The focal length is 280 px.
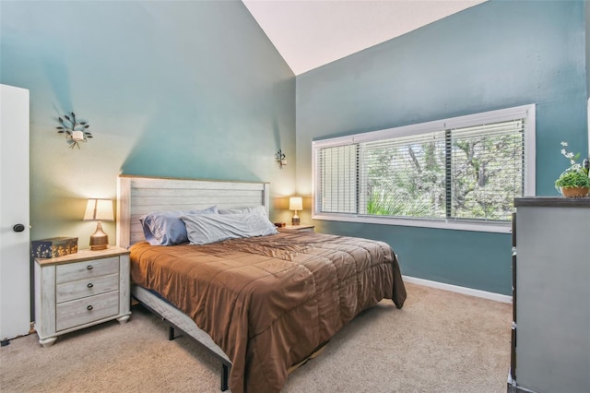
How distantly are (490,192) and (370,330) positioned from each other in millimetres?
2138

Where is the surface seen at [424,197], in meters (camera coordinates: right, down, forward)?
(1.70, 0.02, 3.69)

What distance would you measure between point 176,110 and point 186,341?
2.60m

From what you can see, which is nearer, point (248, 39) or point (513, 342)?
point (513, 342)

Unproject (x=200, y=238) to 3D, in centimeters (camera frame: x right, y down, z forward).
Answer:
(-94, 42, 280)

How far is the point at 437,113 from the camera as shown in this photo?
355cm

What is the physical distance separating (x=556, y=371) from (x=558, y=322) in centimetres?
24

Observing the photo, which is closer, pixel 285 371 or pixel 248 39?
pixel 285 371

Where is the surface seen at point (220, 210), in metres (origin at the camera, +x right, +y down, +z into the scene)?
(-0.96, 0.19, 3.63)

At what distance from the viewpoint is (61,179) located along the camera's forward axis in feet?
8.47

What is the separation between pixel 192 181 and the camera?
3514mm

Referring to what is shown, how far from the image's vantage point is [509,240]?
3.03m

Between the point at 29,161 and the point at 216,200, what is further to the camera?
the point at 216,200

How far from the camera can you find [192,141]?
142 inches

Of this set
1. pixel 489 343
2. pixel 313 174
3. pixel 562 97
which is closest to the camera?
pixel 489 343

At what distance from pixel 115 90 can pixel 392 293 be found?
3.53m

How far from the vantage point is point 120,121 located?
2967 millimetres

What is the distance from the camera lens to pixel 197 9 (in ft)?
11.9

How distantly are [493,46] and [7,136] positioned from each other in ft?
15.6

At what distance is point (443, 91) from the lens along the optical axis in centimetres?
350

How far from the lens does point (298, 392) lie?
1630 mm

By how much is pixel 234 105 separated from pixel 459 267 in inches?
144

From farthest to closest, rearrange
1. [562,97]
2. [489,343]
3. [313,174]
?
[313,174], [562,97], [489,343]
